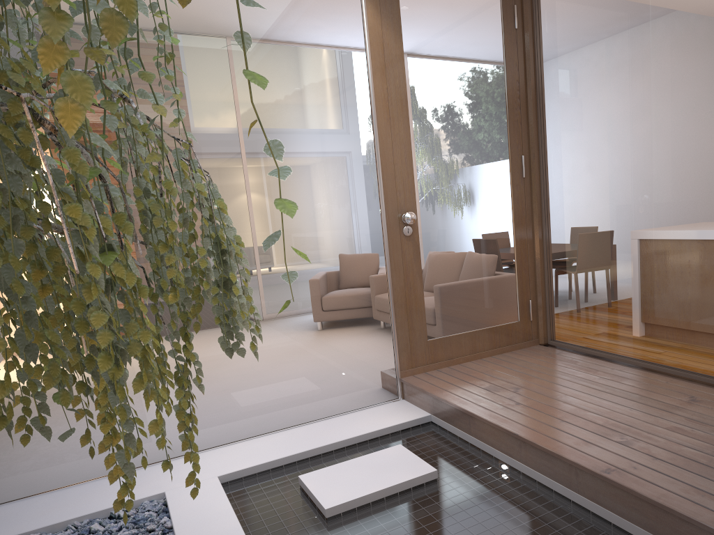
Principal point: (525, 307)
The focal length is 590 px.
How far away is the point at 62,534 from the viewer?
91.6 inches

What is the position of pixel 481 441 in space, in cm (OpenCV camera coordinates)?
(-19, 66, 290)

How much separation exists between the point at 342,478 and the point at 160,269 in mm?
1704

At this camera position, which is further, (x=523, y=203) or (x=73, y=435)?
(x=523, y=203)

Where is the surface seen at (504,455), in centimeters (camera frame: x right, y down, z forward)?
(-7, 69, 274)

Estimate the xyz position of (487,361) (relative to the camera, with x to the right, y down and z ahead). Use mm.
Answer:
(-219, 361, 3860)

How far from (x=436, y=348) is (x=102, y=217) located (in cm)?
305

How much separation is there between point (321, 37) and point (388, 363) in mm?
1864

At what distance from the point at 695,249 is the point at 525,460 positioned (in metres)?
1.40

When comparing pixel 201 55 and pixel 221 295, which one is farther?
pixel 201 55

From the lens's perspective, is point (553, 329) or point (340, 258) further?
point (553, 329)

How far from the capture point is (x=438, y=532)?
220 centimetres

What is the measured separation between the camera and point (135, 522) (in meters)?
2.41

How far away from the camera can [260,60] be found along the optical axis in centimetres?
299

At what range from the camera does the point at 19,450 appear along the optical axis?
2599 millimetres

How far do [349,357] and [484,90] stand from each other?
6.13 ft

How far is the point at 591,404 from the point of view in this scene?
2.92 m

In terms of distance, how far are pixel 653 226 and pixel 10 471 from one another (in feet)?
10.7

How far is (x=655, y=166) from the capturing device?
321 centimetres

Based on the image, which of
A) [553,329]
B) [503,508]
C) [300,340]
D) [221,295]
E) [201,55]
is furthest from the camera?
[553,329]

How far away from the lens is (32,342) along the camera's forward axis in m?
0.72

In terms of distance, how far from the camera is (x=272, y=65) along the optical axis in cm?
302

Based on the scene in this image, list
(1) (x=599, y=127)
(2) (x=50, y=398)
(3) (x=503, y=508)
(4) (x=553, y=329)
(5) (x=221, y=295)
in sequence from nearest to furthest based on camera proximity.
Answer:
(5) (x=221, y=295) < (3) (x=503, y=508) < (2) (x=50, y=398) < (1) (x=599, y=127) < (4) (x=553, y=329)
